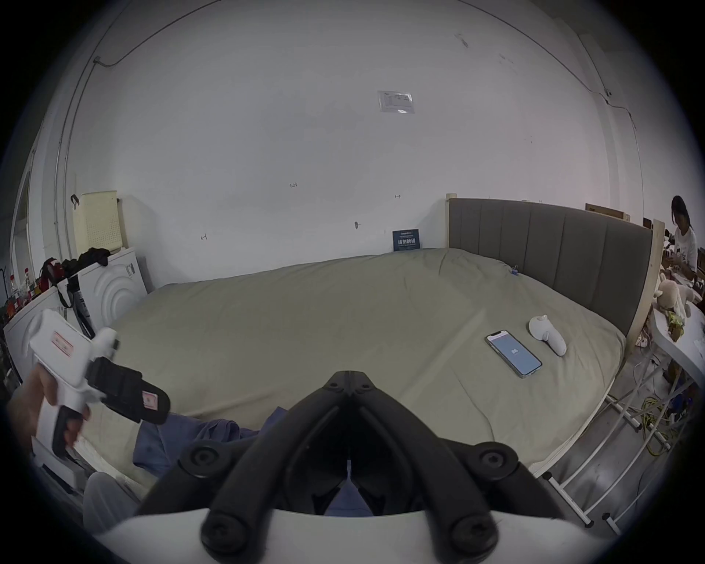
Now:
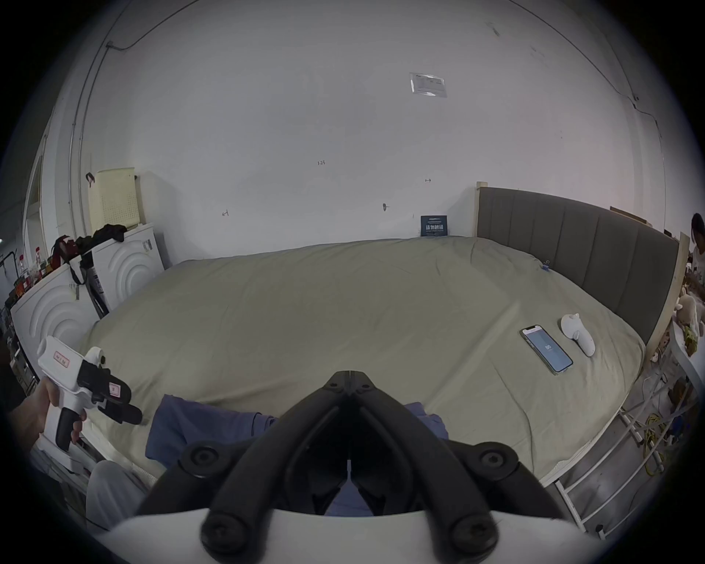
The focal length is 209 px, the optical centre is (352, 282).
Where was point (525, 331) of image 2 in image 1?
[491, 337]
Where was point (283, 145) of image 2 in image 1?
[257, 169]
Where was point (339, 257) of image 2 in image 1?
[313, 277]
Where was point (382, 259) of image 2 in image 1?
[353, 277]
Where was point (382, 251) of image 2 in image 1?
[354, 269]
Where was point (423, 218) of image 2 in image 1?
[395, 233]
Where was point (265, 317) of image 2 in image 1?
[241, 337]
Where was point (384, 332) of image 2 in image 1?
[349, 347]
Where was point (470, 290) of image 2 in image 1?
[436, 302]
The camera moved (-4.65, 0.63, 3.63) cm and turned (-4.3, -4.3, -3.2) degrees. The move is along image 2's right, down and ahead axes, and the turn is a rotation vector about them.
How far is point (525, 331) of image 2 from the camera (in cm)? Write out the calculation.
Same point in image 1: (491, 337)
Lens distortion: too large to triangulate
Depth by eye ~ 36.4 cm
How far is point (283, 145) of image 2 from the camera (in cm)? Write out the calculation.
Same point in image 1: (257, 169)
Lens distortion: too large to triangulate
Depth by eye ~ 97.0 cm
